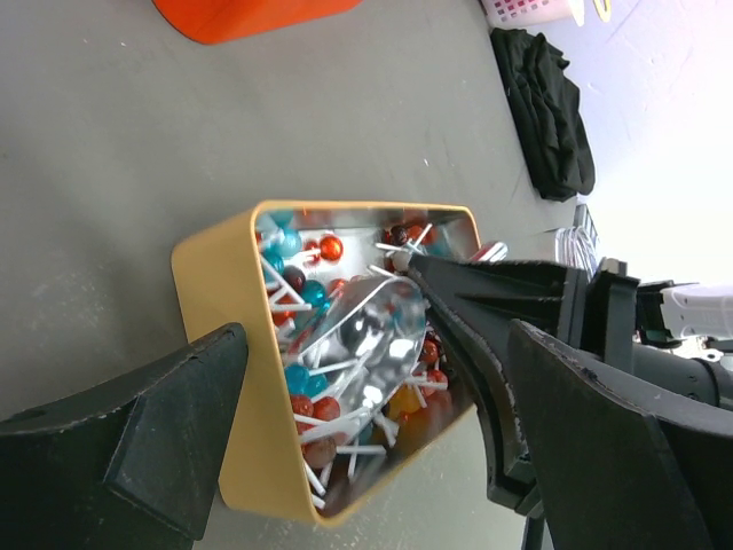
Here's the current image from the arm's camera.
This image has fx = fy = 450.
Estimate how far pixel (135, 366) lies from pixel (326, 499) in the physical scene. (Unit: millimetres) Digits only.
87
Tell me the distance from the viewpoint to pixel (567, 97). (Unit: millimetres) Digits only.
716
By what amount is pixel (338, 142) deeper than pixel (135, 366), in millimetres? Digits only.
122
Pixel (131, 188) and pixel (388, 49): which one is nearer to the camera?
pixel (131, 188)
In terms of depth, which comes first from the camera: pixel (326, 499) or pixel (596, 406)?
pixel (596, 406)
